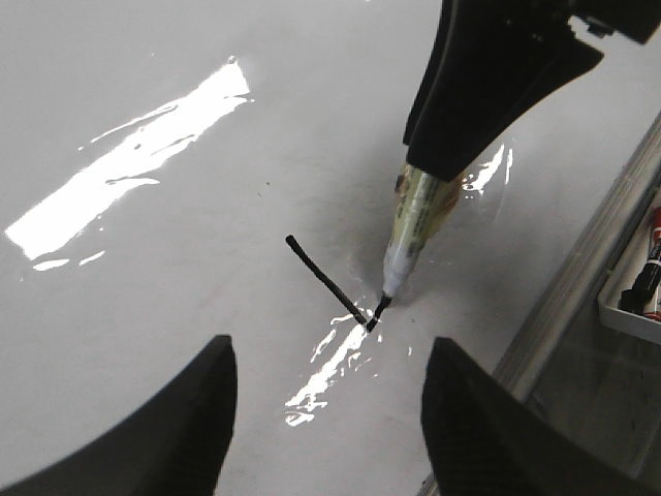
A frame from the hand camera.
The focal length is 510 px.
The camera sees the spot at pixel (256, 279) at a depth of 24.3 centimeters.
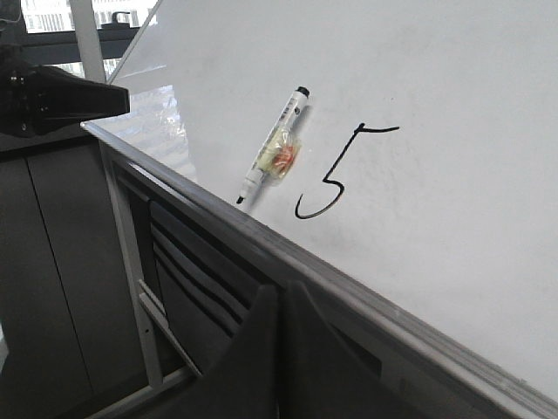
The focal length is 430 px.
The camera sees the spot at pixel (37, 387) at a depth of 107.2 centimeters.
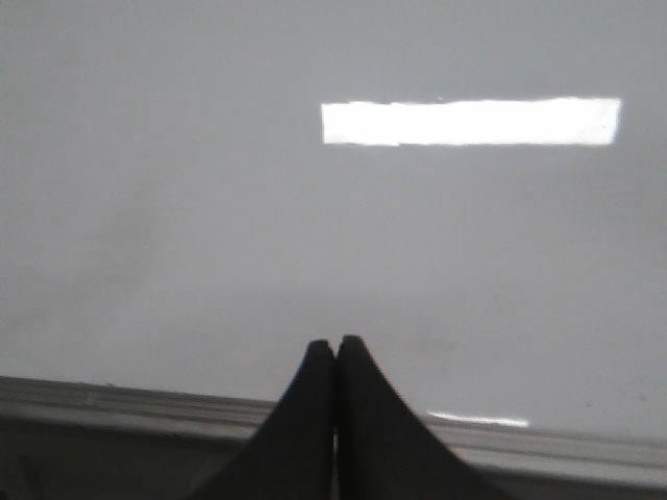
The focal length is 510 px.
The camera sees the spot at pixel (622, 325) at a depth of 21.9 centimeters.
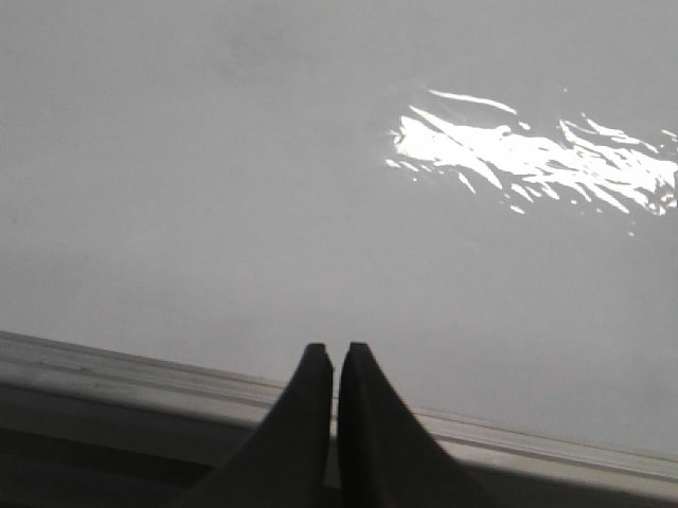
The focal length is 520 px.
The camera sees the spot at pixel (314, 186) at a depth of 24.5 centimeters.
